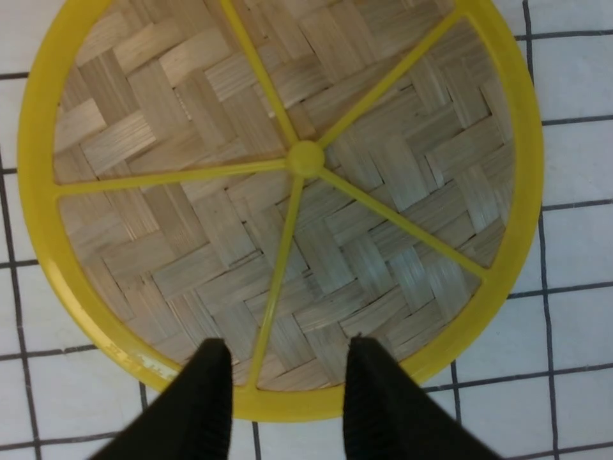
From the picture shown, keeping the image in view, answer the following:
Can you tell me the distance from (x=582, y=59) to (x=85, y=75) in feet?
0.72

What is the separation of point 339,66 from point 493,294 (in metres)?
0.12

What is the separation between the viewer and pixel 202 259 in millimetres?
224

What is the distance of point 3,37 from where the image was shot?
23.0cm

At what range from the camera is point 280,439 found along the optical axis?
0.857 feet

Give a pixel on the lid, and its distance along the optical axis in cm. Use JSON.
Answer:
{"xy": [225, 243], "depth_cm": 22.3}

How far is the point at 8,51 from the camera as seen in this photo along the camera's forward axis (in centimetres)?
23.1

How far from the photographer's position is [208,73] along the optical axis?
221 mm

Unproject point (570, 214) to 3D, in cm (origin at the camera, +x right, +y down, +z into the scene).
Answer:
(12.3, -0.7, 27.7)

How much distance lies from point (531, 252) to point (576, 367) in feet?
0.20

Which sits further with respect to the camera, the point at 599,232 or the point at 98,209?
the point at 599,232

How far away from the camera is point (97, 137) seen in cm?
22.2

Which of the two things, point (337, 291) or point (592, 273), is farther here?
point (592, 273)

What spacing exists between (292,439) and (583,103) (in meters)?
0.20

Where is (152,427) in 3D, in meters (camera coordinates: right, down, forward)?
(-0.022, 0.028, 0.080)

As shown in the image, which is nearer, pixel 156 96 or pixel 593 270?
pixel 156 96

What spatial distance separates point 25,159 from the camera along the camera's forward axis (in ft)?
0.73

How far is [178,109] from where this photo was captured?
220 millimetres
